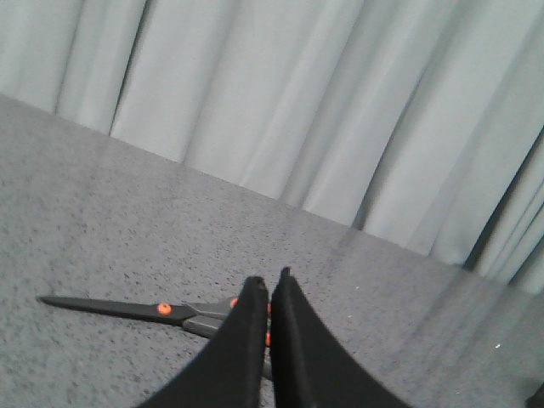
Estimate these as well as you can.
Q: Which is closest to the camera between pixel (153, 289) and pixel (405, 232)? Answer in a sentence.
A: The closer one is pixel (153, 289).
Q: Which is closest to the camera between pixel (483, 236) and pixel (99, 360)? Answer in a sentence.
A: The closer one is pixel (99, 360).
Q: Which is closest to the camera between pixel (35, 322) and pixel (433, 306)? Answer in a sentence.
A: The closer one is pixel (35, 322).
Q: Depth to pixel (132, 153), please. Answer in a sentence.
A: I'd estimate 22.1 inches.
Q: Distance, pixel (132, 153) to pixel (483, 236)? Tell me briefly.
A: Around 24.8 inches, point to point.
